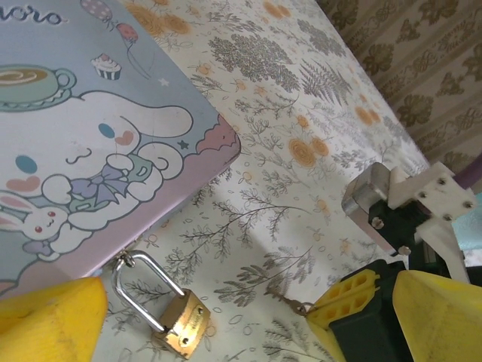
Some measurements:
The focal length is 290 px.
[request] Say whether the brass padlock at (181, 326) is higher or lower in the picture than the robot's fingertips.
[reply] lower
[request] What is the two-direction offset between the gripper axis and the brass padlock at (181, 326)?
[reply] 3.6 centimeters to the left and 6.9 centimeters down
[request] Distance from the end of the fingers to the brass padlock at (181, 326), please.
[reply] 8.7 centimeters
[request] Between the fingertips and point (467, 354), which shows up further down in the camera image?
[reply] point (467, 354)
